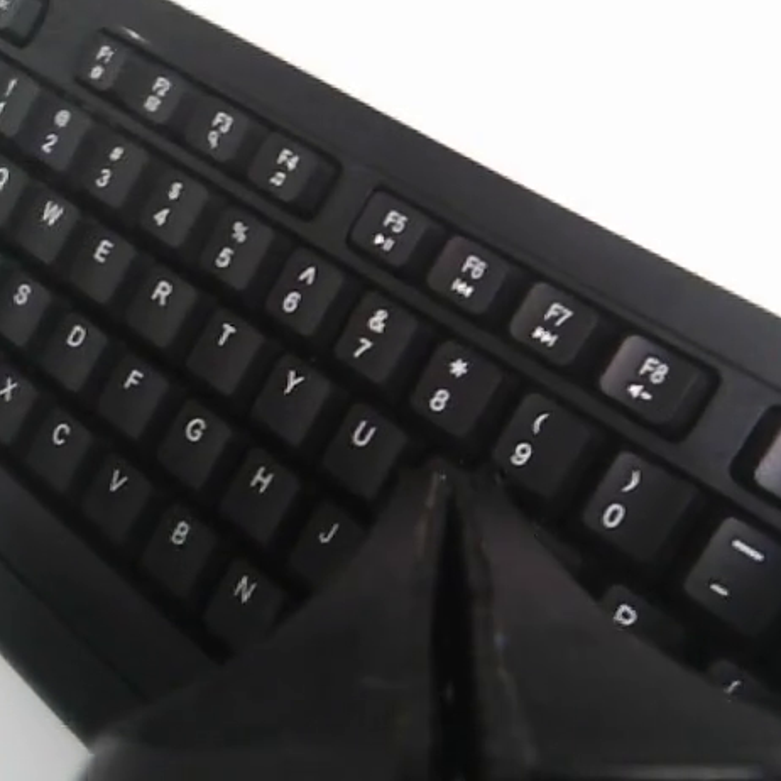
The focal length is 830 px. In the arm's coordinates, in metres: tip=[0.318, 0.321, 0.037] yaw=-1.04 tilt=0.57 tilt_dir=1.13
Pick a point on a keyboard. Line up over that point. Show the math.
Keyboard: at (208, 298)
Going straight down, the gripper lands at: (500, 550)
Gap right in the image ≈ -0.066 m
Gap up in the image ≈ 0.048 m
Image right, in the arm's axes = (cos(yaw), sin(yaw)) = (cos(-1.04), sin(-1.04)) = (0.506, -0.862)
Image up, in the arm's axes = (-sin(yaw), cos(yaw)) = (0.862, 0.506)
Move = gap right * image right + gap up * image up = -0.066 * (0.506, -0.862) + 0.048 * (0.862, 0.506) = (0.008, 0.081) m
Goal = tip + move = (0.318, 0.321) + (0.008, 0.081) = (0.326, 0.402) m
Distance to move = sqrt(0.008^2 + 0.081^2) = 0.081 m
Lined up before the move (within 0.02 m)? 0.081 >= 0.02, so no
